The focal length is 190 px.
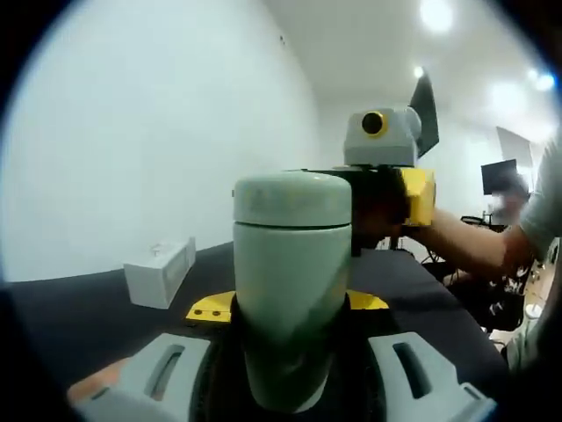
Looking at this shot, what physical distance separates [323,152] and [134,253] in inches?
92.67

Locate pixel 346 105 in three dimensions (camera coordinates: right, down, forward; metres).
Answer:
(0.844, -1.436, 2.154)

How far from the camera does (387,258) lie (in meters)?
0.503

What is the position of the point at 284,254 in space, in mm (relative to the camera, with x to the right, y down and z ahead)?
(0, 17, 70)

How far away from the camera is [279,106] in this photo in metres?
1.133

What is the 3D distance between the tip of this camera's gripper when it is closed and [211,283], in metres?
0.252

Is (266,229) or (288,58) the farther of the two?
(288,58)

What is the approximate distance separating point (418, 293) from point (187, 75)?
85.4 centimetres

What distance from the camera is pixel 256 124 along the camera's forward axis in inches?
34.80

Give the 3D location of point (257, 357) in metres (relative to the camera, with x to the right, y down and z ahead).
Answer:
(-0.015, 0.082, 0.079)

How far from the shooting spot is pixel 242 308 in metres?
0.084

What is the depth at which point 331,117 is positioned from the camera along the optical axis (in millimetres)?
2254

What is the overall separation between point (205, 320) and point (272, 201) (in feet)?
0.209

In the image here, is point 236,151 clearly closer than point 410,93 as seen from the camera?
Yes

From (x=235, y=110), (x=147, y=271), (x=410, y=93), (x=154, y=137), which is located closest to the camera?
(x=147, y=271)

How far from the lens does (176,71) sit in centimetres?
38.6

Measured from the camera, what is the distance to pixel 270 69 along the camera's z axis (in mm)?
974

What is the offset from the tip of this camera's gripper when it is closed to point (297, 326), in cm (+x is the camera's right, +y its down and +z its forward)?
(0.8, 0.2, -5.2)

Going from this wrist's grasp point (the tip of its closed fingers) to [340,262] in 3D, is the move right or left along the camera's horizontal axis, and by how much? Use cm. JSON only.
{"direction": "right", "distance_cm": 2.7}

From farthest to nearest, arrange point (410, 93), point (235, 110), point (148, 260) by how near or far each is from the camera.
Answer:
point (410, 93) → point (235, 110) → point (148, 260)

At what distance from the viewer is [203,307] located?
83mm

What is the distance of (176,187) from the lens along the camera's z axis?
0.478 m

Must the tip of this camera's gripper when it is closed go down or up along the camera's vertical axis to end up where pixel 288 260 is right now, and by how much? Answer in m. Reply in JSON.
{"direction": "up", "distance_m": 0.031}

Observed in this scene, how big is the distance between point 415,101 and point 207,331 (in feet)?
3.360

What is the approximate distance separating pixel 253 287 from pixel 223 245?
60.9cm

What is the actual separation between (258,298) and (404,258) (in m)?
0.583

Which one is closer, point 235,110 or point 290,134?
point 235,110
